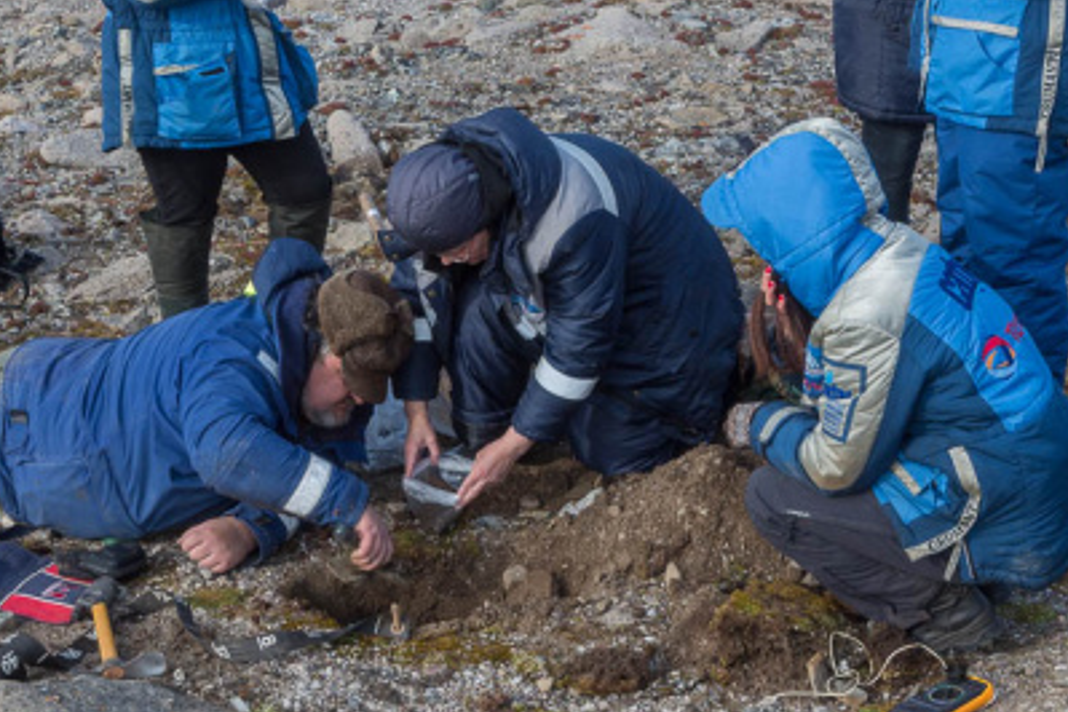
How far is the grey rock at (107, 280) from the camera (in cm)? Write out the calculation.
Opposite edges: (71, 294), (150, 268)
True size ≈ 39.4 cm
Apparent size = √((150 - 71)² + (294 - 268)²) = 83 px
Focal length ≈ 1570 px
Distance from the camera = focal length × true size / apparent size = 1570 × 39.4 / 83 = 745.3 cm
